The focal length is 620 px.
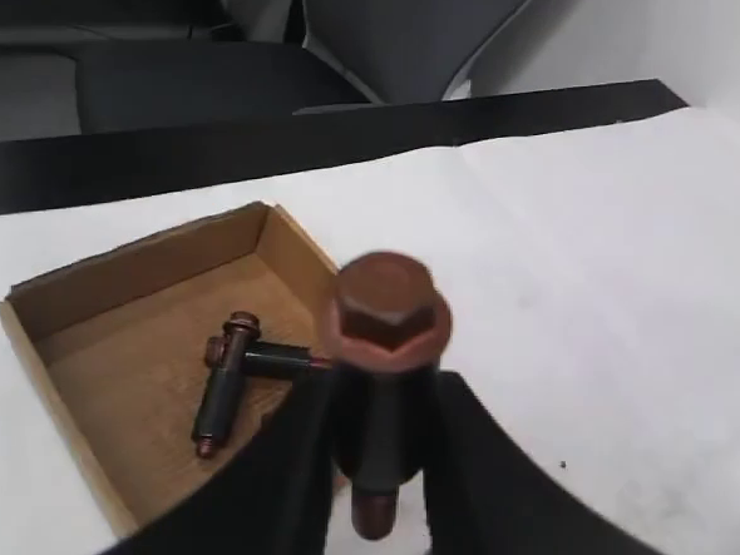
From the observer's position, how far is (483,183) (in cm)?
51.5

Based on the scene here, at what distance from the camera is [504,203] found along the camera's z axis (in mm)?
504

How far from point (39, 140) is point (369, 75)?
70.7 centimetres

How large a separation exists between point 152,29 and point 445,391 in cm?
191.3

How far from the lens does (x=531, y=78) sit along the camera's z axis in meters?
0.928

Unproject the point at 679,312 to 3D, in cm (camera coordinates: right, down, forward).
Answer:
(23.5, 2.6, 47.6)

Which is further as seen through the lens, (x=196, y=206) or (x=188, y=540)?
(x=196, y=206)

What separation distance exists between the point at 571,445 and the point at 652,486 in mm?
51

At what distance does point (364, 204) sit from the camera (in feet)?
1.496

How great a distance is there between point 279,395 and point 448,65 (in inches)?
24.57

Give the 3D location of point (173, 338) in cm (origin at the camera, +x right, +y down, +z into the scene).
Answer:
(-10.6, 3.3, 33.9)

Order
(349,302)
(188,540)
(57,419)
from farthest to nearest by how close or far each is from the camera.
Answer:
(57,419) → (349,302) → (188,540)

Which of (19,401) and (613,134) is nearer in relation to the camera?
(19,401)

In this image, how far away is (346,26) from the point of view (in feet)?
3.334

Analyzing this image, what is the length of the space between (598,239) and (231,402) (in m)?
0.336

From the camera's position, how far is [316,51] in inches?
46.78

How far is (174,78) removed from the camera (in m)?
0.980

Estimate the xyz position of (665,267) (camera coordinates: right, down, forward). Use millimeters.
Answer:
(241, -8, 507)

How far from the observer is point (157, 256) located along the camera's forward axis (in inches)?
13.45

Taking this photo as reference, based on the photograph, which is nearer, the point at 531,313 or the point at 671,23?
the point at 531,313

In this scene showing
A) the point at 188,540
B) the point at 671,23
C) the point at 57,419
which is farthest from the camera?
the point at 671,23

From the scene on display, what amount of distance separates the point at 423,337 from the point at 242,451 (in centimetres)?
3.0

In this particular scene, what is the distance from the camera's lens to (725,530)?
0.360 m
